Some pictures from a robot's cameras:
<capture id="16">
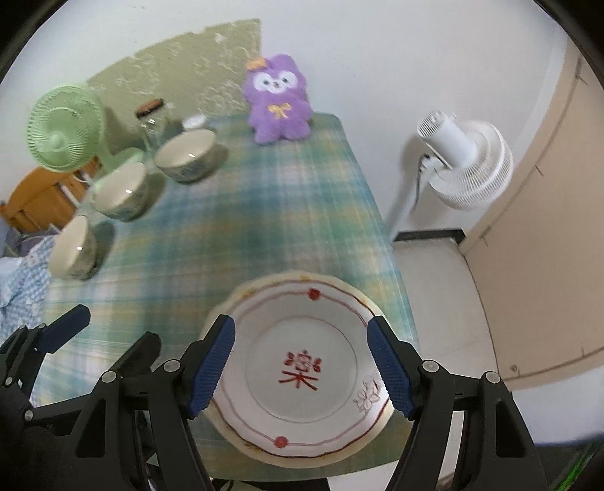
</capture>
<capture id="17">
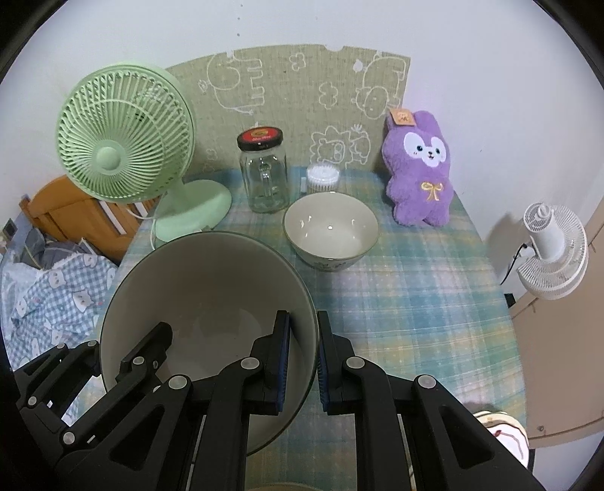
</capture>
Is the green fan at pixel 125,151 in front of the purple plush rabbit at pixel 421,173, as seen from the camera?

Yes

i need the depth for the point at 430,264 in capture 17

~33.1 cm

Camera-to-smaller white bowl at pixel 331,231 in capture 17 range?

~34.0 cm

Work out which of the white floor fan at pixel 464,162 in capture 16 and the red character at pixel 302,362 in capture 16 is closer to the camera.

The red character

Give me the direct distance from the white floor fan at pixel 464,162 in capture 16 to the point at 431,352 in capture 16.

~82.9 cm

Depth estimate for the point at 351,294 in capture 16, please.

~23.1 cm

